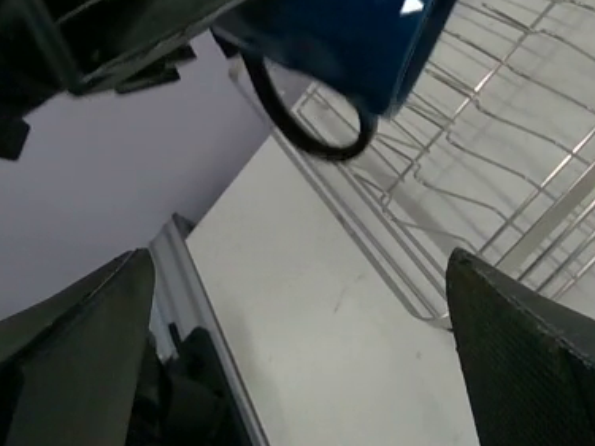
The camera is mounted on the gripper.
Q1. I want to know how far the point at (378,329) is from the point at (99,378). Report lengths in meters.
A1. Approximately 0.394 meters.

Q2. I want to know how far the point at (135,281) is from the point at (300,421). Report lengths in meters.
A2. Approximately 0.402 meters.

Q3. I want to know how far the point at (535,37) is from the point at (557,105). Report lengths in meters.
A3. Approximately 0.078 meters.

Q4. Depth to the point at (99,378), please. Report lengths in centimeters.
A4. Somewhere near 11.5 centimeters.

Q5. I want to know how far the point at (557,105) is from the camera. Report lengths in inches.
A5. Somewhere near 17.9 inches.

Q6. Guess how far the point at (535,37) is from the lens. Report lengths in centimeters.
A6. 49.9 centimeters or so.

